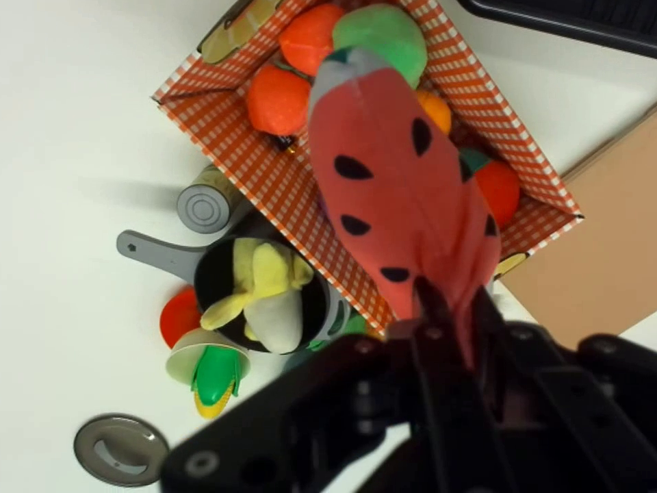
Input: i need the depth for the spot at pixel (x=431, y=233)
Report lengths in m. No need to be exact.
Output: 0.15 metres
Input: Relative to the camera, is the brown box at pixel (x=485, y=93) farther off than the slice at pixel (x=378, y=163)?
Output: yes
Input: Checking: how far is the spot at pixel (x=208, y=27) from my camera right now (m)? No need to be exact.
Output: 0.41 metres
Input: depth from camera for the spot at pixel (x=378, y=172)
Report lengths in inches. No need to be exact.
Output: 6 inches
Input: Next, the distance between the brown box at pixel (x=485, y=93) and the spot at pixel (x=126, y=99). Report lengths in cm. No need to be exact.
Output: 30 centimetres
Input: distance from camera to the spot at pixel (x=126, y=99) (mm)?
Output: 439 millimetres
